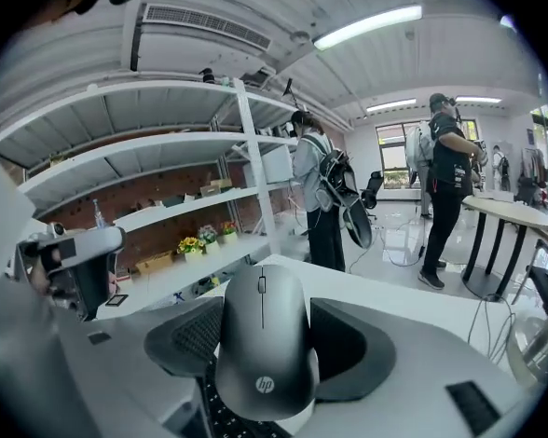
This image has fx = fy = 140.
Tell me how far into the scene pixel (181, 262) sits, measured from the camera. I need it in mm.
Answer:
976 millimeters
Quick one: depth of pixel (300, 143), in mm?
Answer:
948 millimeters
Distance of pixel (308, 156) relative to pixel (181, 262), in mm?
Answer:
1261 millimeters
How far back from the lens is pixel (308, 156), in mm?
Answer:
924 millimeters
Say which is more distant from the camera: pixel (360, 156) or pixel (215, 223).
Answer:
pixel (360, 156)
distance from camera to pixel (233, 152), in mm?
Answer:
1320 millimeters
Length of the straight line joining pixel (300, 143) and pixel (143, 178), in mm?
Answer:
1373 millimeters
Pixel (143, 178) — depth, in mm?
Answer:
977 millimeters
